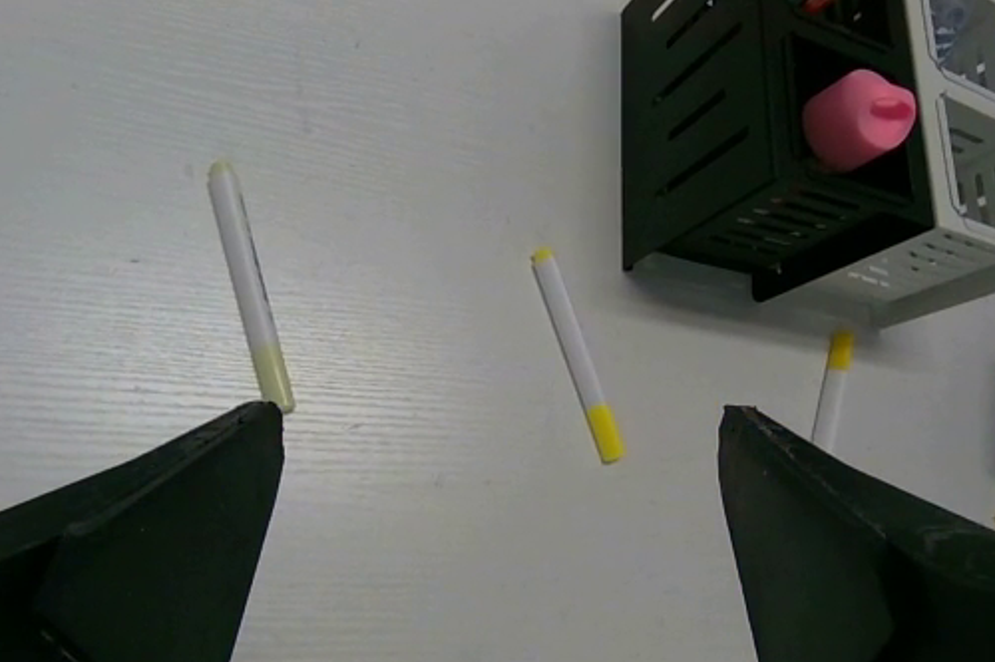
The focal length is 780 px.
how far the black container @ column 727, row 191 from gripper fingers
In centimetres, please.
The gap is 27.1 cm.
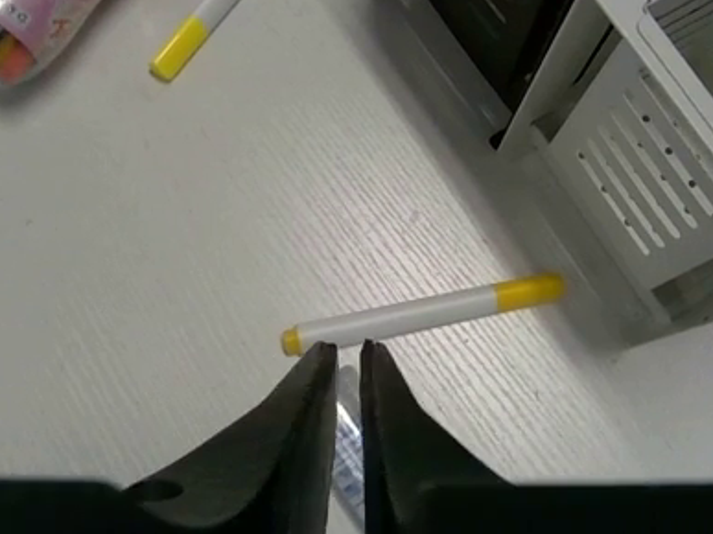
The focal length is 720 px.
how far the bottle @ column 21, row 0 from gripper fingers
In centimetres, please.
The gap is 25.0 cm.
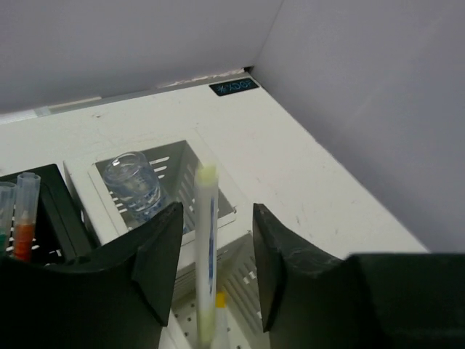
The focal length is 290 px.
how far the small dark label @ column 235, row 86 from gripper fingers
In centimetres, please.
The gap is 43.9 cm.
